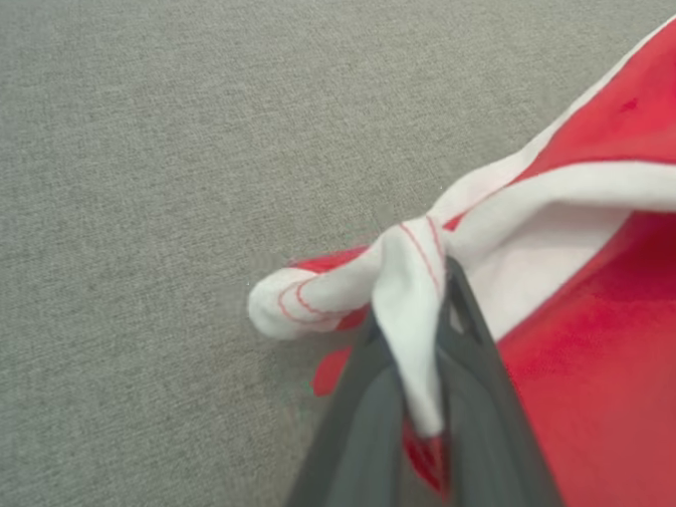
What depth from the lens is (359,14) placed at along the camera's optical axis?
0.278 meters

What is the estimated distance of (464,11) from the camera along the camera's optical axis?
0.287m

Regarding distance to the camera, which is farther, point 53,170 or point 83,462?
point 53,170

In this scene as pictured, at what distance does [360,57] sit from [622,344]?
0.643ft

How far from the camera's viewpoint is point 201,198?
19.7cm

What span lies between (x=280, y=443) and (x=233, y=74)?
170 millimetres

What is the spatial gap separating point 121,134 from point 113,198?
0.112ft

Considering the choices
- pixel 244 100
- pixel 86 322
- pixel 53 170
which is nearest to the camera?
pixel 86 322

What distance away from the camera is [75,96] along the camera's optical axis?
0.741 ft

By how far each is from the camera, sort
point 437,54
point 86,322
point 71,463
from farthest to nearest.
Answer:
1. point 437,54
2. point 86,322
3. point 71,463

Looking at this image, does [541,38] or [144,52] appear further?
[541,38]

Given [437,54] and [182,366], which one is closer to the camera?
[182,366]

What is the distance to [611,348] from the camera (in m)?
0.112

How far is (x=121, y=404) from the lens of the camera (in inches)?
6.15

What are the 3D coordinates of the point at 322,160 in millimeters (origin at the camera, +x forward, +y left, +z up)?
(211, 6, 40)

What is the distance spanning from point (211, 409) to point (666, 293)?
0.444 ft

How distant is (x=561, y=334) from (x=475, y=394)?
0.188 ft

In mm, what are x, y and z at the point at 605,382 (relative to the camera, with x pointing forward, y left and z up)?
(109, -63, -31)

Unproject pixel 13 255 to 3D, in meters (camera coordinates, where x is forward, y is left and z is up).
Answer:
(0.182, 0.110, -0.001)

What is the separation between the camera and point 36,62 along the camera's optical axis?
0.787ft

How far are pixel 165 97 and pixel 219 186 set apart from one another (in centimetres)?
5.8

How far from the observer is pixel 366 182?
20.6 centimetres

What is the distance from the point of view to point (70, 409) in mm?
155
